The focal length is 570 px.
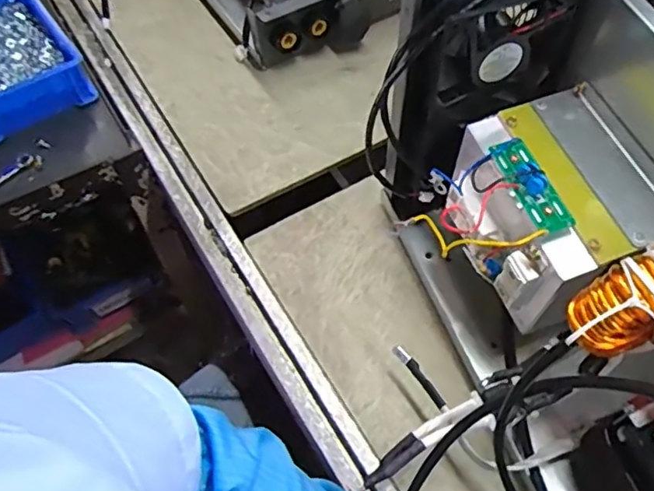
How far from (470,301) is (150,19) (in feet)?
1.93

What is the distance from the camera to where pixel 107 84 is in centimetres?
75.0

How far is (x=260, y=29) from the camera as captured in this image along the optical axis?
27.92 inches

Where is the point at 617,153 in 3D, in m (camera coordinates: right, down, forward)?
(0.246, -0.078, 0.461)

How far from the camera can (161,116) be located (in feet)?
2.40

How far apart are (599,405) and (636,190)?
0.695ft

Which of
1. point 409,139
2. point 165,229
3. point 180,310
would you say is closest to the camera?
point 409,139

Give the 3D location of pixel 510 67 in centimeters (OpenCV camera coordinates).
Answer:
(15.5, -15.1, 46.7)

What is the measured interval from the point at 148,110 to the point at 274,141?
0.550ft

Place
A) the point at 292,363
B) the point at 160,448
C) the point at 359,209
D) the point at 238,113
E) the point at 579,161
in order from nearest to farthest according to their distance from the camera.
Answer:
the point at 160,448 → the point at 579,161 → the point at 292,363 → the point at 359,209 → the point at 238,113

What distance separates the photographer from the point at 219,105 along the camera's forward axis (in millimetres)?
739

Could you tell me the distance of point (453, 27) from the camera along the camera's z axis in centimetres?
41.4

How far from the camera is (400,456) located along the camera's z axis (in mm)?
482

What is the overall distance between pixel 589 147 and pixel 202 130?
1.494 ft

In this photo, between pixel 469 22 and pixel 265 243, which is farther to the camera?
pixel 265 243

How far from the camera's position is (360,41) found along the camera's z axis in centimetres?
77.8

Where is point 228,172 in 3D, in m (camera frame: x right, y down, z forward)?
(-0.114, -0.086, 0.682)

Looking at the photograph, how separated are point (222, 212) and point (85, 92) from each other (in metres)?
0.23

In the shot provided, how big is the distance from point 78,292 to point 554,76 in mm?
843

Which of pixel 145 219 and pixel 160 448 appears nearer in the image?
pixel 160 448

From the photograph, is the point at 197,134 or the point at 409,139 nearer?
the point at 409,139

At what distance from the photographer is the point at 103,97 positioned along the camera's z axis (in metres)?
0.73

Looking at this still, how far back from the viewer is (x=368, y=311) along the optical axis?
0.59 m
